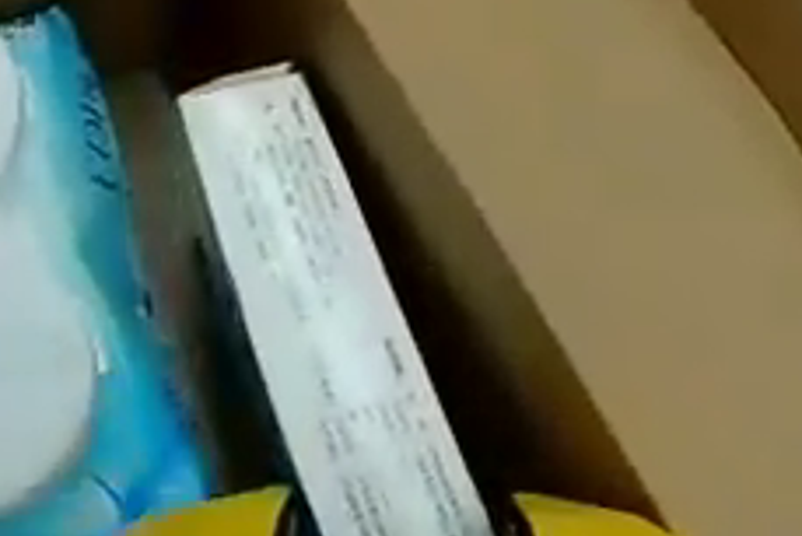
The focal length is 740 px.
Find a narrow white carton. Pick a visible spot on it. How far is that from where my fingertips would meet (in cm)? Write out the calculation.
Where the fingertips would meet: at (435, 470), depth ≈ 12.8 cm
Narrow white carton: at (330, 352), depth ≈ 12.7 cm
Ahead = object depth − fingertip depth = 12.7 − 12.8 = -0.1 cm
Right of the fingertips ≈ -1.9 cm
Down from the fingertips ≈ -2.3 cm
Total distance = √(ahead² + right² + down²) = √((-0.1)² + (-1.9)² + (-2.3)²) = 3.0 cm
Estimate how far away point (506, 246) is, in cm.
11.1
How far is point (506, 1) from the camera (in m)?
0.16
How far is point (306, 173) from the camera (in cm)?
14.6
